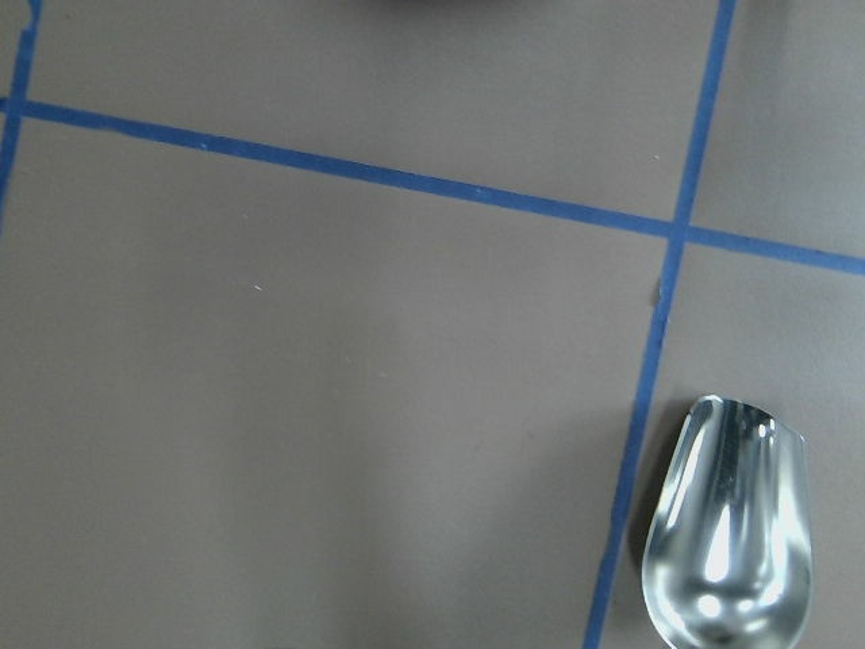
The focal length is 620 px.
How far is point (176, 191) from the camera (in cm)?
36.8
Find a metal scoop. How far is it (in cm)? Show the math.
Position in the image: (730, 536)
Endpoints: (652, 521), (808, 521)
Apparent span = 808 − 652 = 156 px
Real span ≈ 9.1 cm
Distance = focal length × real span / apparent span = 620 × 9.1 / 156 = 36.2 cm
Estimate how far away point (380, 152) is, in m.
0.37
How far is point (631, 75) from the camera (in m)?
0.37
